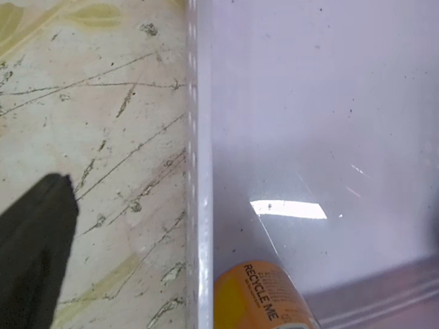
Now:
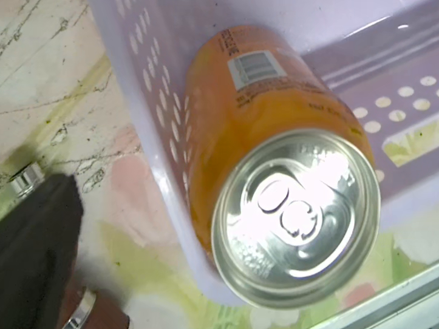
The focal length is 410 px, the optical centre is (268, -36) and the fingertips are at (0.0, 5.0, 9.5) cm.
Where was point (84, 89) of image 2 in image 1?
[94, 294]
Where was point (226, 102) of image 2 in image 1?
out of view
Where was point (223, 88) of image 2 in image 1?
out of view
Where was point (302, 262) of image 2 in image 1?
out of view
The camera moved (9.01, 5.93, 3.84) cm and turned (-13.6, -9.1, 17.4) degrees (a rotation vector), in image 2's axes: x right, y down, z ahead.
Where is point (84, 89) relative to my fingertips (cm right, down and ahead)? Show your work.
In image 1: (94, 294)
Lens distortion: small
With the camera's turn undone = (94, 294) rotated by (13.6, 9.1, -17.4) degrees = (258, 171)
Parallax in x = 258 - 84 = 174 px
Pixels from centre = 258 - 268 = -10 px
Depth = (focal length * move right - pixels from centre * move ahead) / parallax = (410 * 9.01 - (-10) * 3.84) / 174 = (3694.1 - (-38.4)) / 174 = 3732.5 / 174 = 21.5 cm
Right of the camera ≈ -9.6 cm
Down from the camera ≈ 6.1 cm
Offset = (right, down, depth) - fingertips = (-9.6, 6.1, 21.5) - (0.0, 5.0, 9.5) = (-9.6, 1.1, 12.0) cm
Would the fingertips close on that exact spot? no
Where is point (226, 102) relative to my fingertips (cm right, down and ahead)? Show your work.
In image 1: out of view, so can't triangulate
Estimated depth ≈ 14.4 cm
Right of the camera ≈ -1.5 cm
Down from the camera ≈ 4.5 cm
Offset = (right, down, depth) - fingertips = (-1.5, 4.5, 14.4) - (0.0, 5.0, 9.5) = (-1.5, -0.5, 4.9) cm
Would the fingertips close on that exact spot? no
